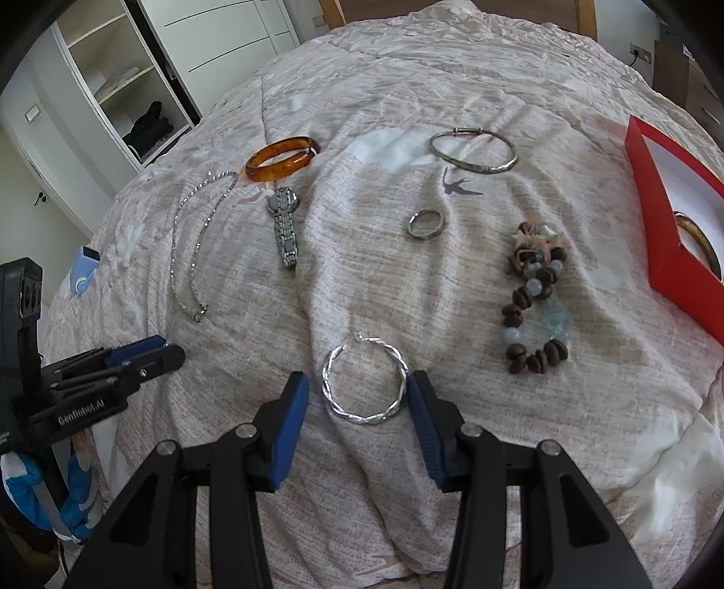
The distance between the lens and the metal watch located at (284, 222) is 178 mm.
In camera coordinates, point (524, 331) has a depth of 103 mm.
Point (289, 329) and point (178, 263) differ in depth, and the closer of them is point (289, 329).
The distance between the lens and point (414, 332) is 119 mm.
Between point (324, 303) and point (308, 68), the more distant from the lens is point (308, 68).
Point (433, 383) sits 106 mm from the camera.
